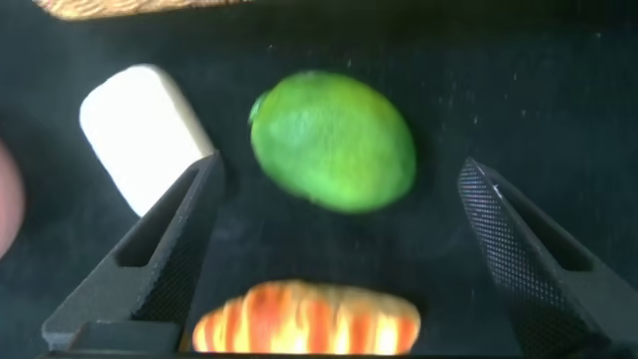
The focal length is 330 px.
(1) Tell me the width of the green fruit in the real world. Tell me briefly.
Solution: Looks like 0.057 meters.
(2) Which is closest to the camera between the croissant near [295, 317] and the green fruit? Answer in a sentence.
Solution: The green fruit is in front.
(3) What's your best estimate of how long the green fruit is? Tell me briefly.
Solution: 0.081 meters, roughly.
